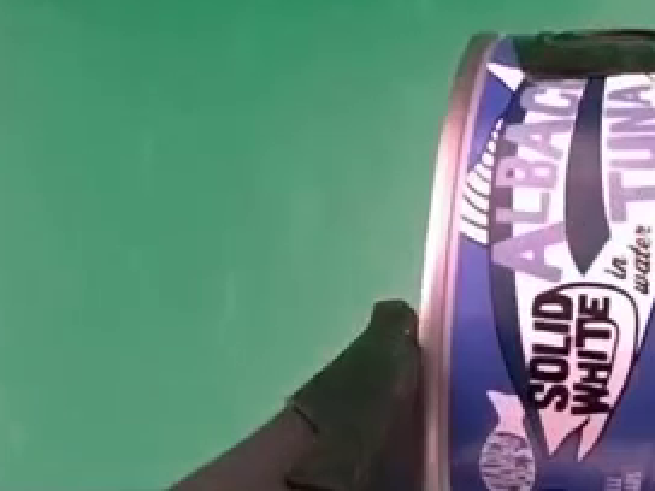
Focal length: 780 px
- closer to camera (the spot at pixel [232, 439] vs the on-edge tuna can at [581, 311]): The on-edge tuna can at [581, 311]
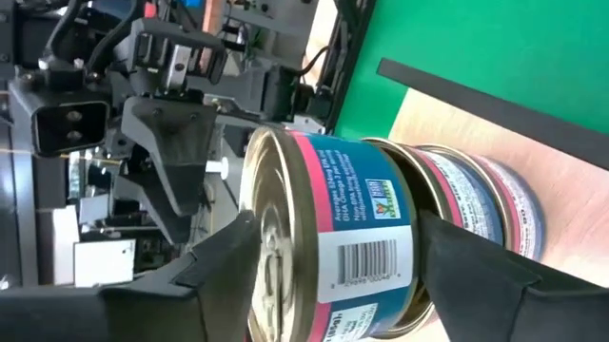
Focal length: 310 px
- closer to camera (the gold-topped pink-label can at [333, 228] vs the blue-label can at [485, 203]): The gold-topped pink-label can
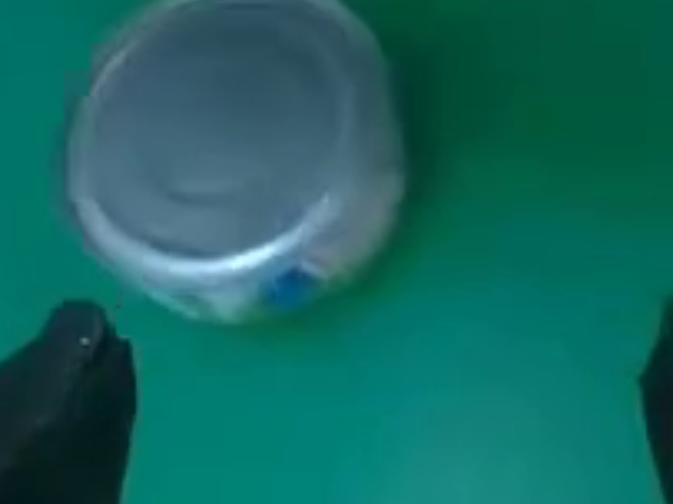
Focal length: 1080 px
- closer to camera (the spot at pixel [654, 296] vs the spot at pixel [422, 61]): The spot at pixel [654, 296]
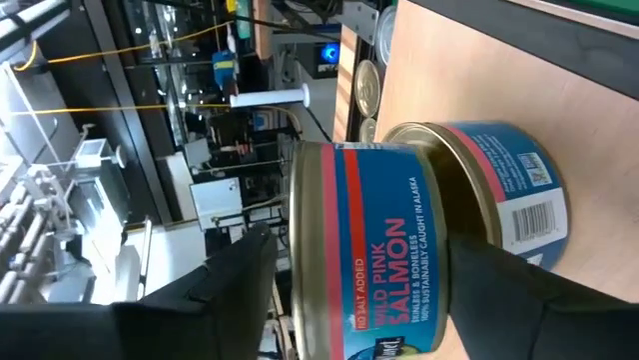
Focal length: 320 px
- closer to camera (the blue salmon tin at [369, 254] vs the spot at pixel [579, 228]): The blue salmon tin at [369, 254]
